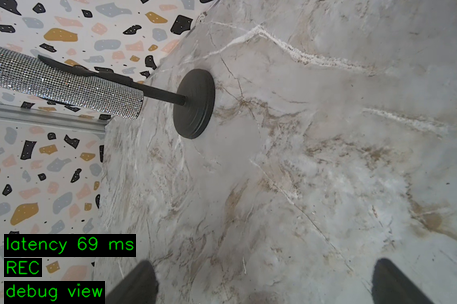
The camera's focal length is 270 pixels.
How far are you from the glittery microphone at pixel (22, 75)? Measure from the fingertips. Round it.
Around 13 inches
